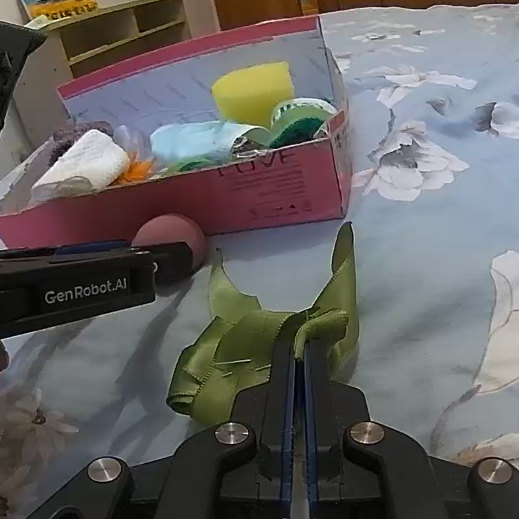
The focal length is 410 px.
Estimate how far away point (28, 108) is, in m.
1.318
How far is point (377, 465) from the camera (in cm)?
7.0
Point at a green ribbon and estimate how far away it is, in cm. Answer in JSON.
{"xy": [229, 359], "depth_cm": 14.0}
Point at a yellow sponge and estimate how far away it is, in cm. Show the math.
Pixel: (248, 93)
Endpoints: (216, 106), (293, 88)
Span in the image = √((293 − 216)² + (106 − 88)²) = 79 px
Physical span ≈ 5.7 cm
Depth = focal length × physical span / span in the image = 410 × 5.7 / 79 = 29.6 cm
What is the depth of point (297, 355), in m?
0.117
